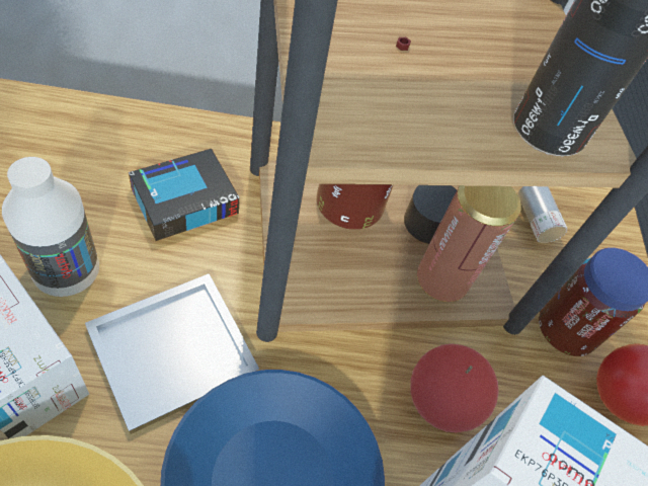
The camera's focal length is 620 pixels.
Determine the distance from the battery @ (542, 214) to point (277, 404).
34.5 cm

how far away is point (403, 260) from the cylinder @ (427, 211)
5.5 cm

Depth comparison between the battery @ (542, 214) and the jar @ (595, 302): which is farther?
the battery

